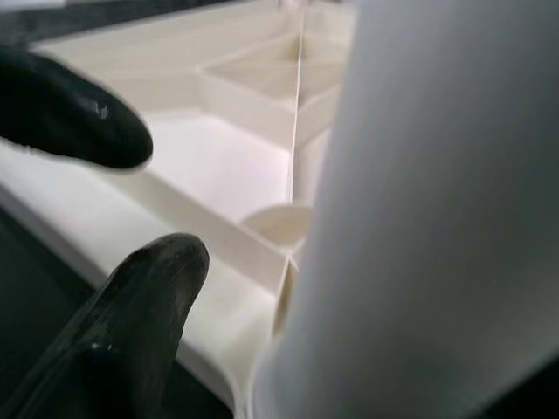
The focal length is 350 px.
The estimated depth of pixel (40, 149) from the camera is 0.100 m.
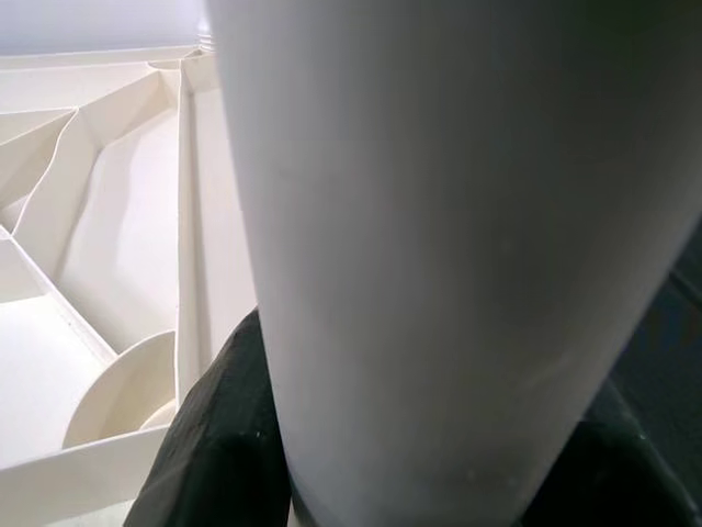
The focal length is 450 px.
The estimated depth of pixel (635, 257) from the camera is 0.053 m.
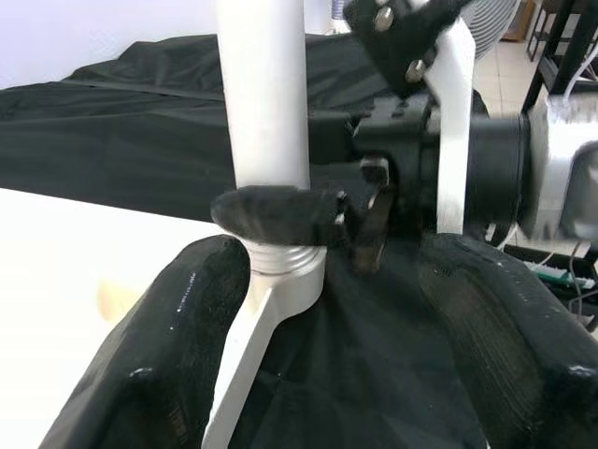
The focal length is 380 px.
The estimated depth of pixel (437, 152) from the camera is 0.137 m.
